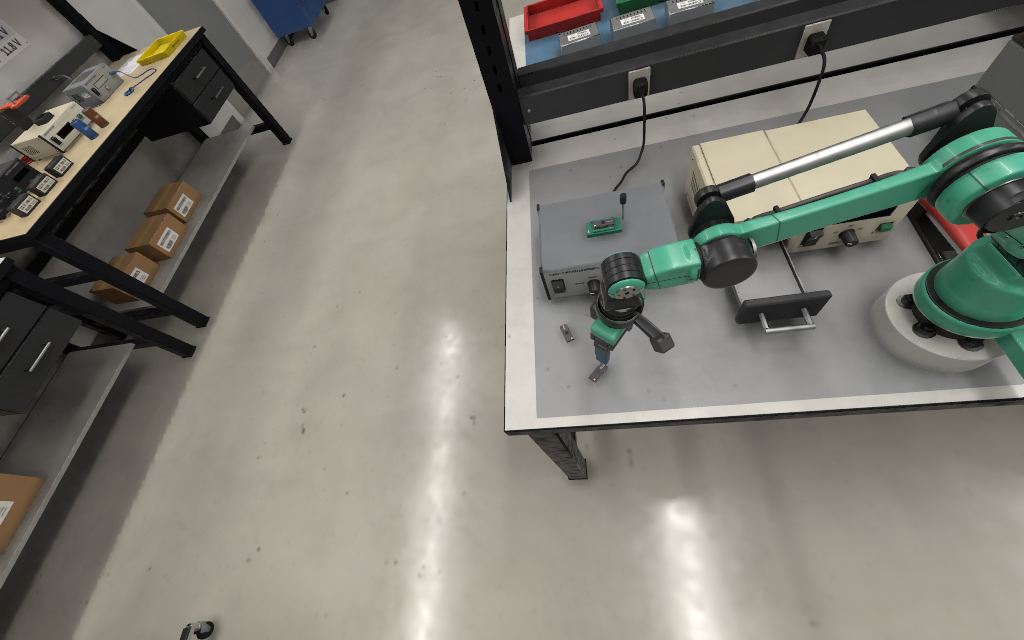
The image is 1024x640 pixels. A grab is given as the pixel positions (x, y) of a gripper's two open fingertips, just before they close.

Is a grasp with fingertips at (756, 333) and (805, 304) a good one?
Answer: No

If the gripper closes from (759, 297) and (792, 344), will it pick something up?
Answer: Yes

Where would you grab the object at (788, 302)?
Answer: [[768, 295], [794, 344]]

